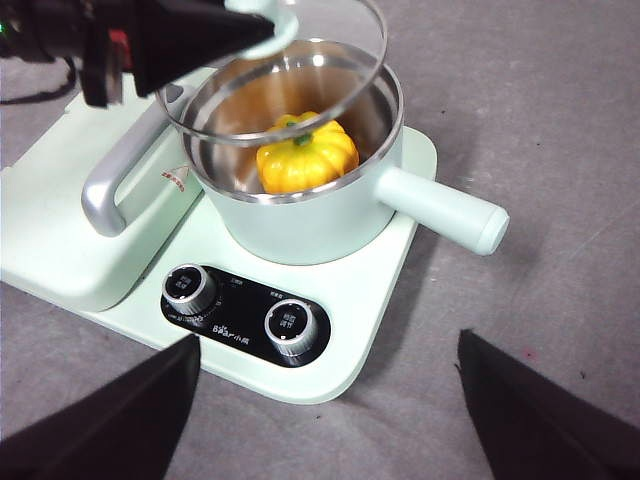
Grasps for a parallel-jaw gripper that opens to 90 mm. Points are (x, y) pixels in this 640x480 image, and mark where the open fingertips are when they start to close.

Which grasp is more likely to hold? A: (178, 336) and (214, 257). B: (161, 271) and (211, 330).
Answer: B

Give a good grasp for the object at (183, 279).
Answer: [[161, 270], [230, 312]]

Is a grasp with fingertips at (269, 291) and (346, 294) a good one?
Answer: No

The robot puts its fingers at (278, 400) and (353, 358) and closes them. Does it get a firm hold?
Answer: No

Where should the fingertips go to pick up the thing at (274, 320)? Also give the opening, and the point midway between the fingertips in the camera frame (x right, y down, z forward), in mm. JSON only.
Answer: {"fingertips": [[257, 349], [328, 313]], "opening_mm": 54, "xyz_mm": [-24, 64, 308]}

